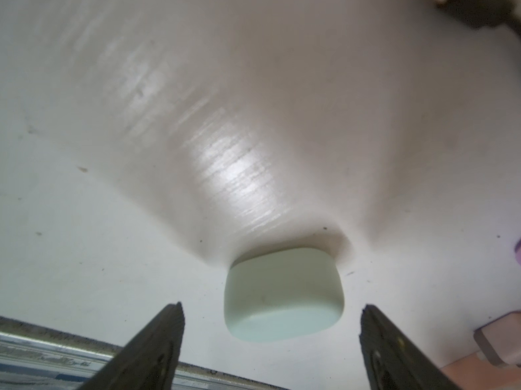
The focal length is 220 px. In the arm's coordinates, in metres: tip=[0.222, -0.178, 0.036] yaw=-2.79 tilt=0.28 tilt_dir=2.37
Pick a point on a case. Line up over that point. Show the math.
Case: at (283, 295)
Where the gripper would land: (271, 316)
Error right in the image ≈ 0.006 m
Error up in the image ≈ 0.007 m
Image right, in the arm's axes = (cos(yaw), sin(yaw)) = (cos(-2.79), sin(-2.79)) = (-0.939, -0.344)
Image up, in the arm's axes = (-sin(yaw), cos(yaw)) = (0.344, -0.939)
Move = error right × image right + error up × image up = 0.006 × (-0.939, -0.344) + 0.007 × (0.344, -0.939) = (-0.003, -0.009) m
New position = tip + move = (0.222, -0.178) + (-0.003, -0.009) = (0.219, -0.187) m
Length of the move = √((-0.003)² + (-0.009)²) = 0.009 m
Lined up before moving (within 0.02 m)? 0.009 < 0.02, so yes
